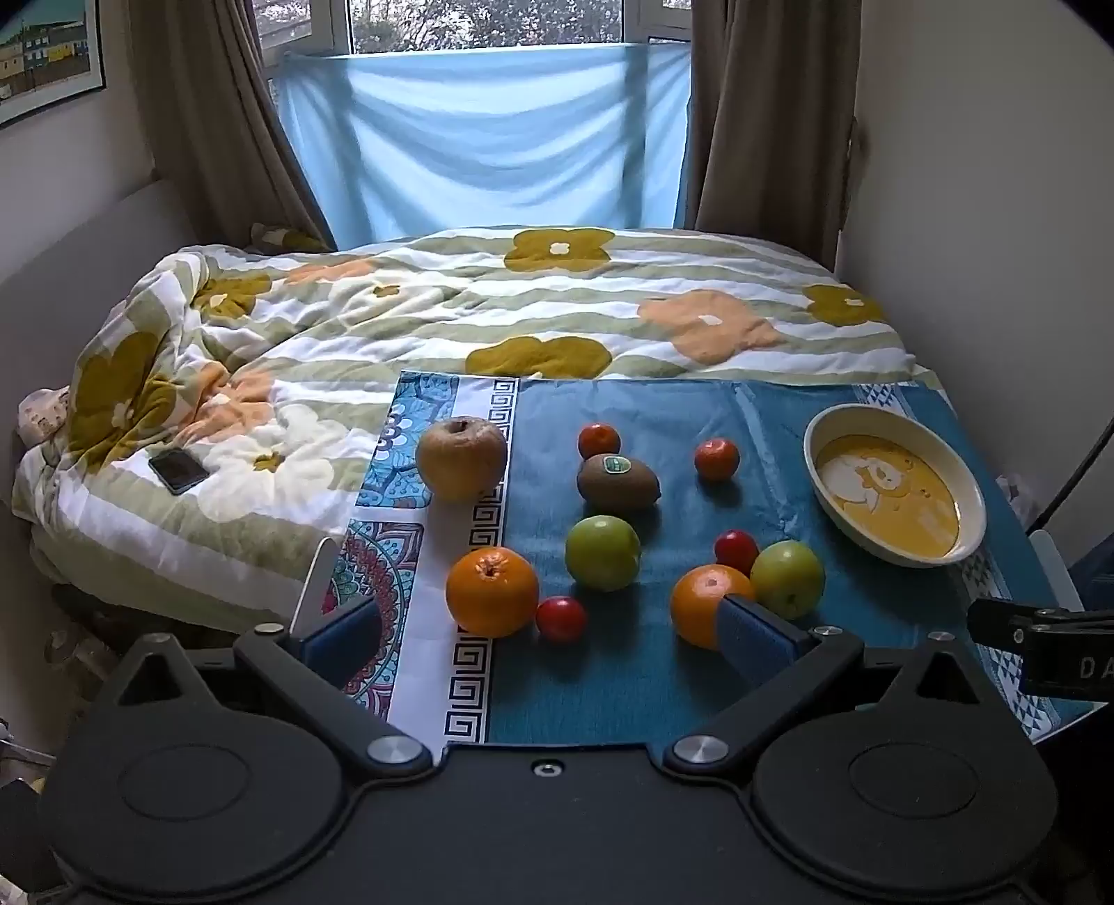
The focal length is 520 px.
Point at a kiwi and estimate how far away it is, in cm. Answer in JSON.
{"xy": [613, 482], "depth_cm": 39.6}
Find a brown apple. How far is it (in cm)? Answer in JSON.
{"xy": [461, 454], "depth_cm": 38.9}
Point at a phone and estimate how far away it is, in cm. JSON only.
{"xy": [175, 466], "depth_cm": 74.1}
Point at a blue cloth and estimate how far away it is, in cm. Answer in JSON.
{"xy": [570, 136], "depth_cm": 138.1}
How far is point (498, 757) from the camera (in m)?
0.06
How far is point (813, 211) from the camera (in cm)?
134.8
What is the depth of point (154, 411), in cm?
77.1
